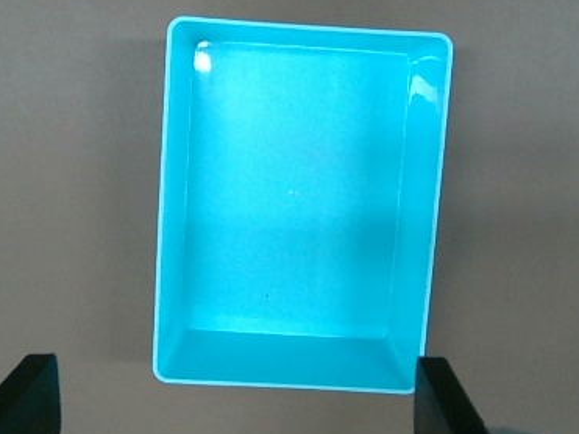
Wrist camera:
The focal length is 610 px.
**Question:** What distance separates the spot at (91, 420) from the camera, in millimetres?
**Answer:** 664 millimetres

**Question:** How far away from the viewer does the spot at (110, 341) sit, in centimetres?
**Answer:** 64.7 centimetres

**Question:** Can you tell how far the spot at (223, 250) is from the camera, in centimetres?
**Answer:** 63.4 centimetres

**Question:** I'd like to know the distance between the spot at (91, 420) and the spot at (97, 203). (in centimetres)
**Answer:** 23.7 centimetres

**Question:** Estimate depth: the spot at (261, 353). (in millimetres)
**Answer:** 610 millimetres

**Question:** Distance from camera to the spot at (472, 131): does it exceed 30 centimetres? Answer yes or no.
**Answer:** yes

